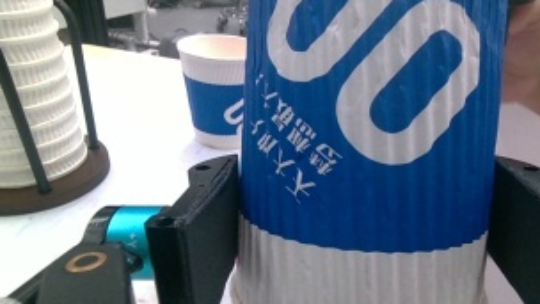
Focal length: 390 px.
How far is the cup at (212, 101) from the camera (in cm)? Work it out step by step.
Real size ~ 10.7 cm
Endpoints: (212, 34), (212, 146)
Size in the image = 146 - 34 = 112 px
Depth = focal length * real size / size in the image = 390 * 10.7 / 112 = 37.3 cm
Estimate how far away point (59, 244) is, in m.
0.249
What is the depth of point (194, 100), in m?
0.351
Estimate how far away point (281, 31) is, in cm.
7.3
